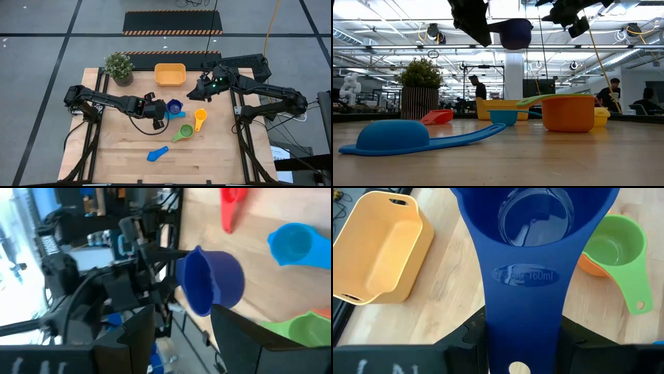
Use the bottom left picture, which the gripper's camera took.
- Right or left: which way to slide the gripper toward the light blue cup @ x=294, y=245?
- Hmm, right.
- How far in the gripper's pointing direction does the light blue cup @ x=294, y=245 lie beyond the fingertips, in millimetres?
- Close to 191 mm.
